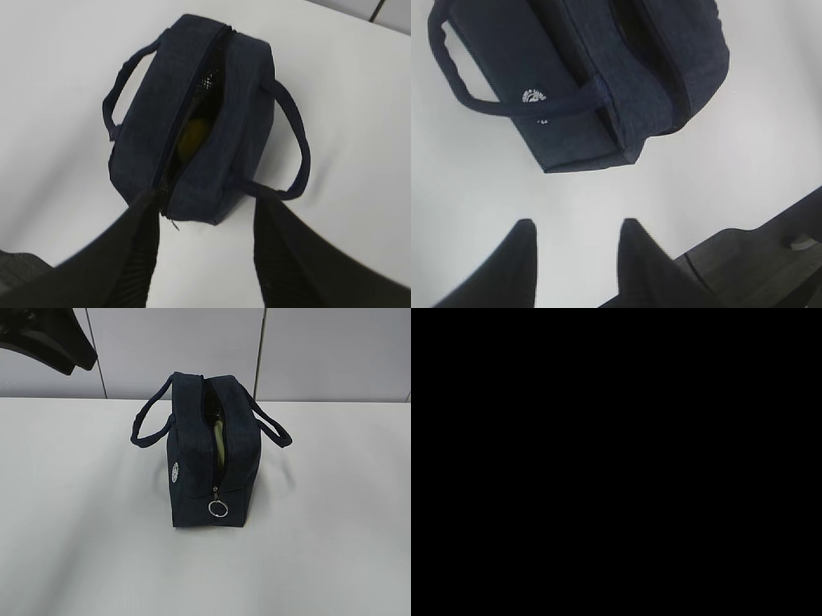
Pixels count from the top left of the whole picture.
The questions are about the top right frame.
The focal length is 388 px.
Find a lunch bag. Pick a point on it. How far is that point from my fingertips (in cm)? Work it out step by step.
Where the fingertips would meet: pixel (580, 259), depth ~ 12.0 cm
Lunch bag: pixel (556, 63), depth ~ 30.1 cm
Ahead = object depth - fingertip depth = 30.1 - 12.0 = 18.1 cm
Right of the fingertips ~ -1.5 cm
Down from the fingertips ~ -9.8 cm
Total distance = sqrt(ahead**2 + right**2 + down**2) = sqrt(18.1**2 + (-1.5)**2 + (-9.8)**2) = 20.6 cm
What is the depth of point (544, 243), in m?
0.422
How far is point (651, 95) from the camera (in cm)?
26.5
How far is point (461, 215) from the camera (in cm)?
39.1
